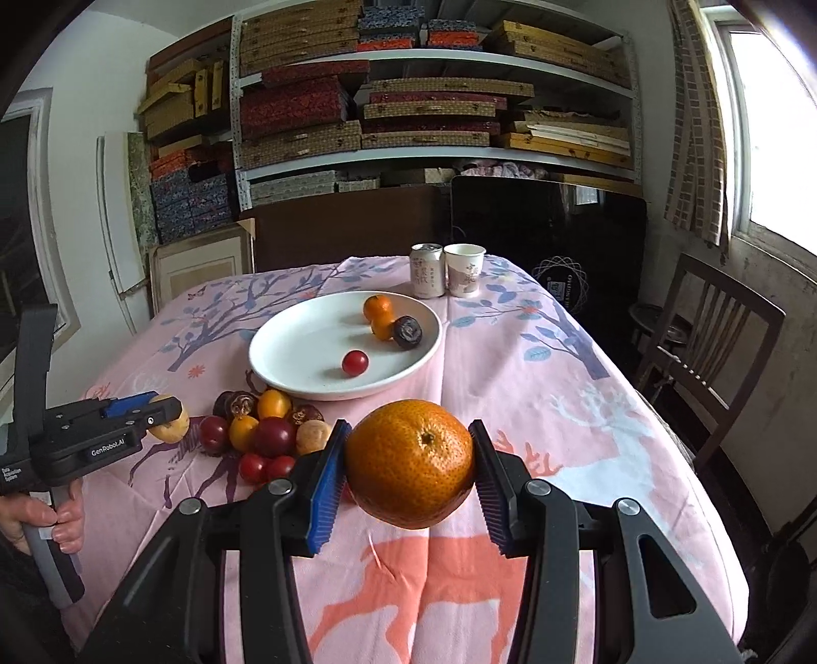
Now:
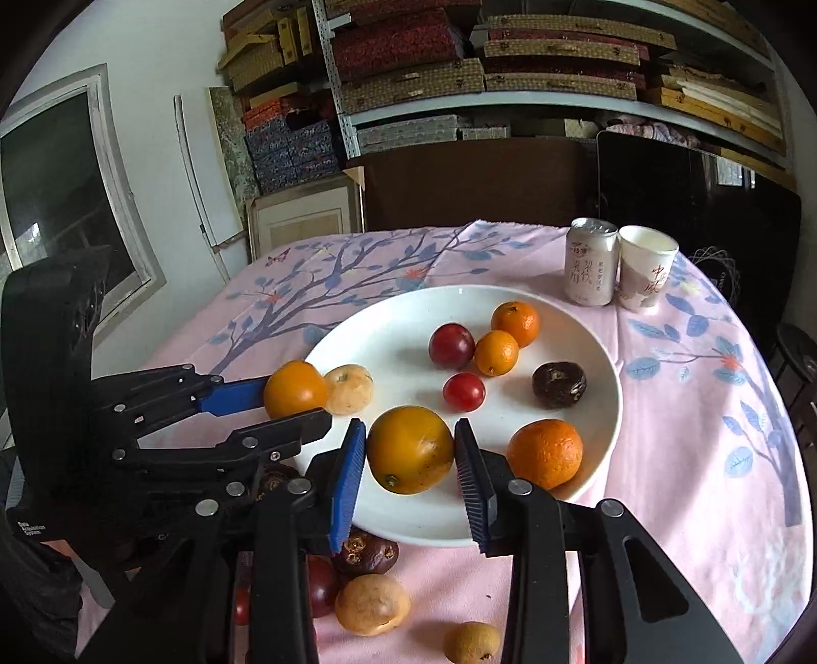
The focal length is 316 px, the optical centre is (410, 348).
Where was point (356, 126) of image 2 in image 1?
[250, 181]
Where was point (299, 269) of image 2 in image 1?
[220, 299]
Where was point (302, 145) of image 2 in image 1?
[201, 197]
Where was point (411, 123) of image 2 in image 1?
[297, 179]
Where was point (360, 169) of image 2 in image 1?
[252, 220]
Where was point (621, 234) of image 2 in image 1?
[445, 249]
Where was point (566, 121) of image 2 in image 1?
[426, 170]
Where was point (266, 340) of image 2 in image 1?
[210, 343]
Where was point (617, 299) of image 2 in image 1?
[448, 291]
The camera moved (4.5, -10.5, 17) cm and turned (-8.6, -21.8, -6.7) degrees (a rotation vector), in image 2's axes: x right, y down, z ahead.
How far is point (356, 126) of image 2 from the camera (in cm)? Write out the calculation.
Match in image 1: (250, 181)
Lens distortion: too large to triangulate
Depth by eye ≈ 101.8 cm
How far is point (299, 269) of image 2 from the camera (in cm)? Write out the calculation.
Match in image 1: (220, 299)
Lens distortion: too large to triangulate
Depth by eye ≈ 53.4 cm
